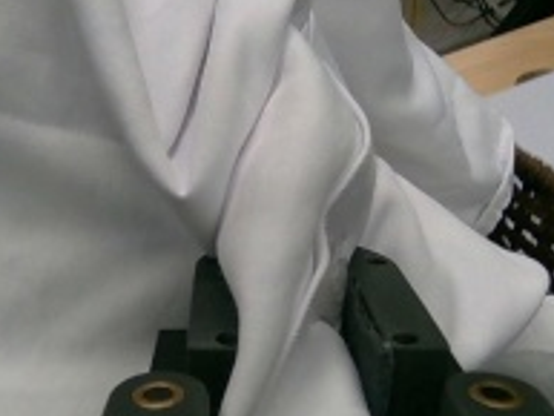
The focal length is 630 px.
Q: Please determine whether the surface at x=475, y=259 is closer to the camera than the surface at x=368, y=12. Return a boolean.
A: True
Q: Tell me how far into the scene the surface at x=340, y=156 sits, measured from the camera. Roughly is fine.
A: The image puts the surface at x=340, y=156 at a depth of 4 inches.
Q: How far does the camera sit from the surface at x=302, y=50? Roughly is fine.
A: The depth at the surface at x=302, y=50 is 4 inches.
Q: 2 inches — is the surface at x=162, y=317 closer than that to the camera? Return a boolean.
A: False
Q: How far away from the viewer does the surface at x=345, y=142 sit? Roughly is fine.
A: The camera sees the surface at x=345, y=142 at a depth of 4 inches.
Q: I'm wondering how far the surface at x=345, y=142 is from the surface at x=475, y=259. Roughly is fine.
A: The surface at x=345, y=142 lies at a distance from the surface at x=475, y=259 of about 2 inches.
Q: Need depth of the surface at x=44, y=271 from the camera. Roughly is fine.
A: In camera coordinates, the surface at x=44, y=271 has a depth of 4 inches.
